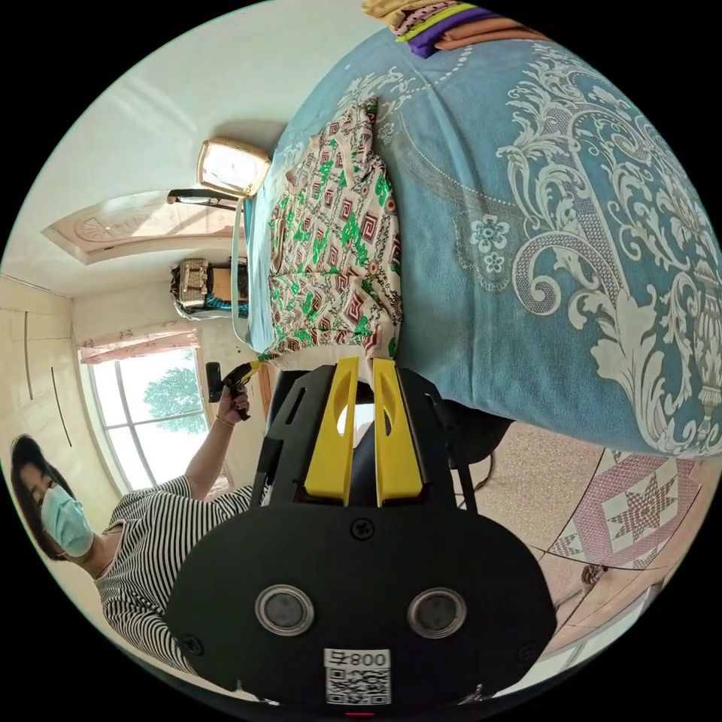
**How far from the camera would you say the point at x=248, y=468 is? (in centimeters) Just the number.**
299.6

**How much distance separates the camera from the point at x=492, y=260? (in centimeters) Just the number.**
14.8

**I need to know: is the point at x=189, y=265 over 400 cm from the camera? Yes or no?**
No

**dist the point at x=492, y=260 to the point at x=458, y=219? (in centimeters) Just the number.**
5.8

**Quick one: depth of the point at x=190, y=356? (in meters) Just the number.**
2.455

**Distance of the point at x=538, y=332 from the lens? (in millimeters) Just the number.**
127

